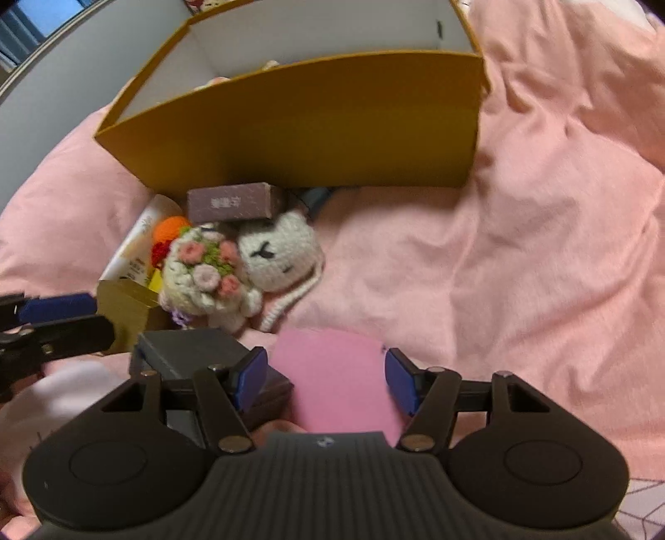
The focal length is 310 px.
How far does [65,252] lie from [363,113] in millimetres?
280

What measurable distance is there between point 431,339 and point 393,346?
0.079ft

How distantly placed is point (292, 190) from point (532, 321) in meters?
0.199

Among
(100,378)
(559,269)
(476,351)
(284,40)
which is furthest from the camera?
(284,40)

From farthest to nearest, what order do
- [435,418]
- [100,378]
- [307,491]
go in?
1. [100,378]
2. [435,418]
3. [307,491]

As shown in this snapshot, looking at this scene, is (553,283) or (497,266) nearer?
(553,283)

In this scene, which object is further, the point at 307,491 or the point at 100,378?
the point at 100,378

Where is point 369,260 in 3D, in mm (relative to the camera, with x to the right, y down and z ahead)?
(28, -11, 208)

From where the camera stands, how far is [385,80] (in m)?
0.138

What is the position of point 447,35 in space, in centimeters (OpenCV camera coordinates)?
(11.3, -23.0, 21.1)

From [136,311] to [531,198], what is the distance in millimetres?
271

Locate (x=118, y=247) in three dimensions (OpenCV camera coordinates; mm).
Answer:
(-202, -29, 251)

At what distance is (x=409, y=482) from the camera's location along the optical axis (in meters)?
0.041

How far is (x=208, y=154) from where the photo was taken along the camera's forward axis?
21.1 centimetres

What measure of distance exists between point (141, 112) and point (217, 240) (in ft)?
0.370

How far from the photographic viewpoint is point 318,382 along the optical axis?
188mm

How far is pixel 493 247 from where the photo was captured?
16.3 centimetres

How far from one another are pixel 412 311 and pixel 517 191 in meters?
0.098

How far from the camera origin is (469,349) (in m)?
0.154

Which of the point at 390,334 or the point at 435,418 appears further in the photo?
the point at 390,334

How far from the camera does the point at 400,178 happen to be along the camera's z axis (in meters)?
0.214

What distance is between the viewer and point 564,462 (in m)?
0.039

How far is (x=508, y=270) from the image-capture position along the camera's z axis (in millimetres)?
150
